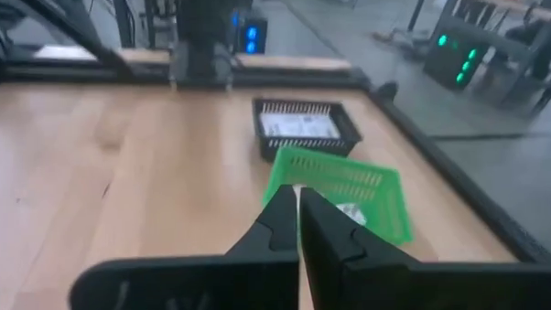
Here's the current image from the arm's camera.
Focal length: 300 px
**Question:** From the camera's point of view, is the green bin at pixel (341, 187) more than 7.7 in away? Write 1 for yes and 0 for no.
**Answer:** 1

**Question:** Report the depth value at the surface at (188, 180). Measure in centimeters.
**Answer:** 39.0 cm, roughly.

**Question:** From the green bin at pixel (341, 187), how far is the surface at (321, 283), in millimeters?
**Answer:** I'd say 324 mm.

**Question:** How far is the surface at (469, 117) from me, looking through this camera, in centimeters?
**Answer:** It's roughly 262.0 cm from the lens.

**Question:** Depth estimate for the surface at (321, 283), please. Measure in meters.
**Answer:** The depth is 0.077 m.

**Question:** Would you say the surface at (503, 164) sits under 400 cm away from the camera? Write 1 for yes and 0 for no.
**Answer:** 1

